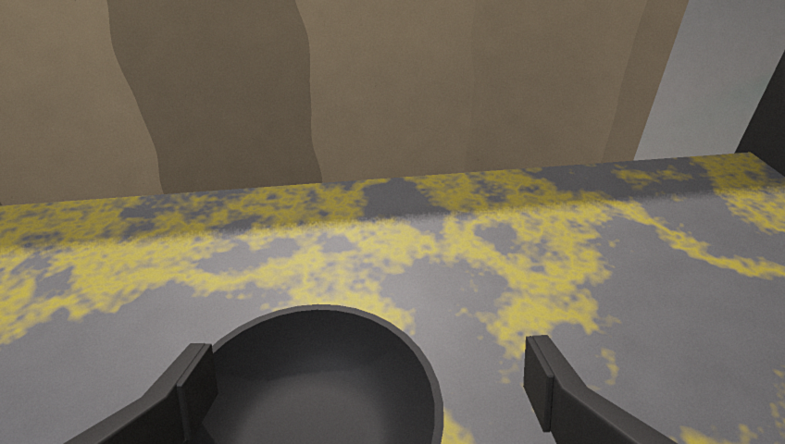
Give the distance from the end effector fingertips to the bowl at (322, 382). Reply in plain English. approx 3cm
With depth held fixed, what translation aligns the gripper with the point at (756, 199)? Reply in plain English. Adjust 23cm to the right and 3cm up.
How far forward until the jaws are level with the point at (318, 164)? Reply in plain English. The point at (318, 164): 32cm.
To get my fingers lined up with the point at (318, 164), which way and how far do I move sideways? Reply in plain English. Approximately 6cm to the left.
how much do we translate the arm in the plane at right angles to the fingers to target the point at (590, 55)
Reply in plain English. I'd say 18cm to the right and 12cm up.
To have my jaws aim straight at the point at (318, 164), which way in my camera view: up or down? Reply in plain English. Nudge it up.
